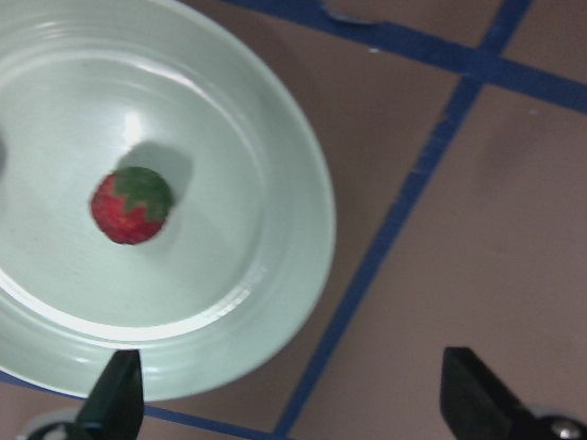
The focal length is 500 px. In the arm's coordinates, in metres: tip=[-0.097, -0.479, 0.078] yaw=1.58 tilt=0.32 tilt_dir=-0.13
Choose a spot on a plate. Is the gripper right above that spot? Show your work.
Plate: pixel (74, 81)
Spot straight below the gripper: (290, 251)
Offset right in the picture ≈ -0.083 m
Offset up in the picture ≈ 0.072 m
Picture right, in the arm's axes = (cos(yaw), sin(yaw)) = (cos(1.58), sin(1.58)) = (-0.009, 1.000)
Picture up, in the arm's axes = (-sin(yaw), cos(yaw)) = (-1.000, -0.009)
Move = offset right * picture right + offset up * picture up = -0.083 * (-0.009, 1.000) + 0.072 * (-1.000, -0.009) = (-0.071, -0.084) m
New position = tip + move = (-0.097, -0.479) + (-0.071, -0.084) = (-0.168, -0.563) m
Length of the move = sqrt((-0.071)^2 + (-0.084)^2) = 0.110 m
Lined up (within 0.02 m)? 0.110 >= 0.02, so no
